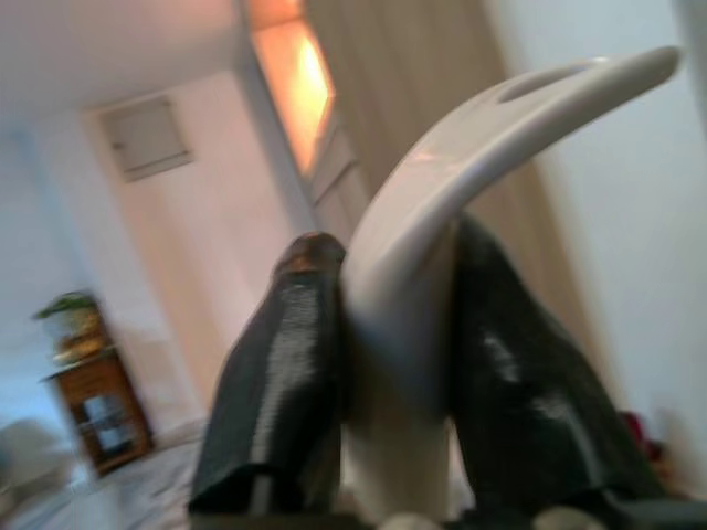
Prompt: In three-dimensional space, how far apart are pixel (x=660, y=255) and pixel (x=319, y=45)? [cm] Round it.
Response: Roughly 83 cm

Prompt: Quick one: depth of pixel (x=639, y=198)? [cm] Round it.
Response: Roughly 84 cm

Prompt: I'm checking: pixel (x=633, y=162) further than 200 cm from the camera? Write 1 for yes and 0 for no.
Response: 0

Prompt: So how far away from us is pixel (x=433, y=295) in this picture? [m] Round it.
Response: Roughly 0.07 m

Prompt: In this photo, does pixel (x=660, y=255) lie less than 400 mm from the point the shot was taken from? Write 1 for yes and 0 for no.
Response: 0

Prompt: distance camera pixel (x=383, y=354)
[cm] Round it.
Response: Roughly 7 cm

